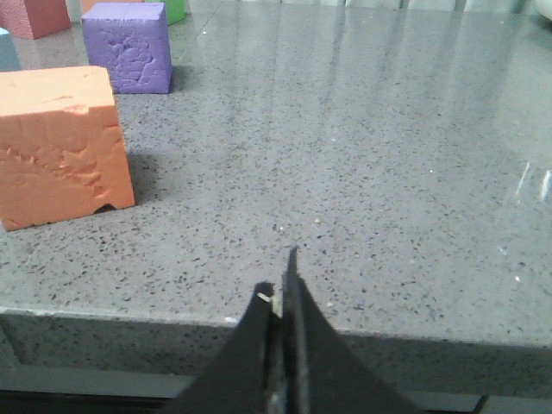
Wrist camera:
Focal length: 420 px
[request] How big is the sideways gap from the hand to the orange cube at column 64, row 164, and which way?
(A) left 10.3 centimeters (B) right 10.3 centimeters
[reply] (A)
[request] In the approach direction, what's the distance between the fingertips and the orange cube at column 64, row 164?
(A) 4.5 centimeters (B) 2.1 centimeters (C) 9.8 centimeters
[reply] (C)
